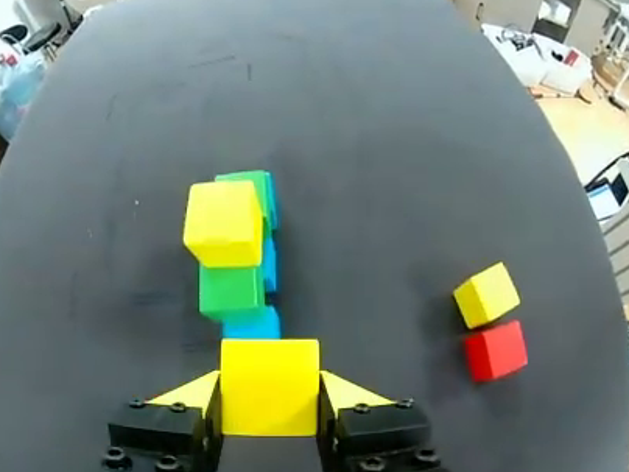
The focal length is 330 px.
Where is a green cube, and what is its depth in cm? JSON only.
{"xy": [231, 292], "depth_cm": 15.8}
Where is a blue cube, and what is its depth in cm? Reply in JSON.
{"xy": [262, 326], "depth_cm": 18.0}
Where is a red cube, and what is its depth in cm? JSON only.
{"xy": [497, 352], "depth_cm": 15.8}
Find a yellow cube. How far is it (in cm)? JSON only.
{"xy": [270, 377], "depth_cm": 10.0}
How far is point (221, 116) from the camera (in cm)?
29.1
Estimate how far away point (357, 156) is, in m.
0.257
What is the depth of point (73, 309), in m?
0.232
